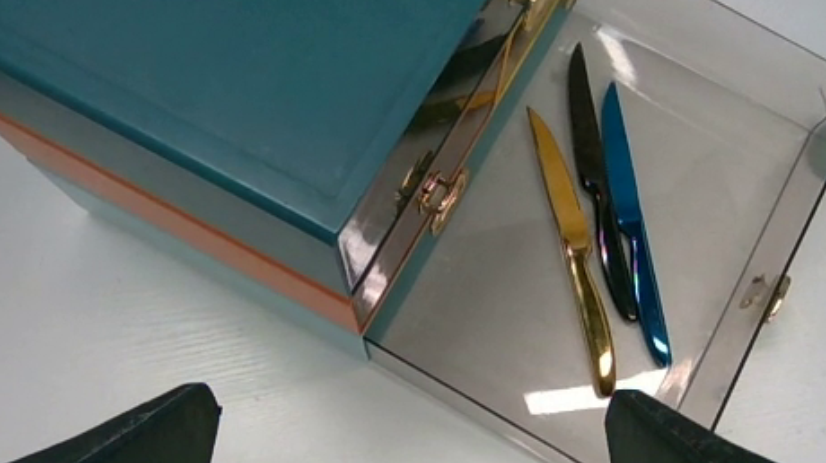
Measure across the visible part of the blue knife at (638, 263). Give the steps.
Real size ≈ 20.1 cm
Edge pixels: (605, 96), (659, 363)
Size in the image = √((659 - 605)² + (363 - 96)²) = 272 px
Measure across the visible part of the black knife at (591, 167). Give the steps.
Real size ≈ 19.6 cm
Edge pixels: (569, 63), (624, 318)
Size in the image = √((624 - 569)² + (318 - 63)²) = 261 px
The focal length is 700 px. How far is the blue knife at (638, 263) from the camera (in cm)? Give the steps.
Depth = focal length × real size / size in the image = 700 × 20.1 / 272 = 51.7 cm
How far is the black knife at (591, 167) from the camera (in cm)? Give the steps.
Depth = focal length × real size / size in the image = 700 × 19.6 / 261 = 52.6 cm
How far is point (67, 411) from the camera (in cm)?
45.5
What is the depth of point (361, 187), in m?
0.245
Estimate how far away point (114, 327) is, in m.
0.471
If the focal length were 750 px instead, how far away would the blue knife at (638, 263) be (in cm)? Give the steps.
Depth = focal length × real size / size in the image = 750 × 20.1 / 272 = 55.4 cm
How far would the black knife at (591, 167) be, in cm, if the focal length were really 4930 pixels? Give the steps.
Depth = focal length × real size / size in the image = 4930 × 19.6 / 261 = 370.2 cm
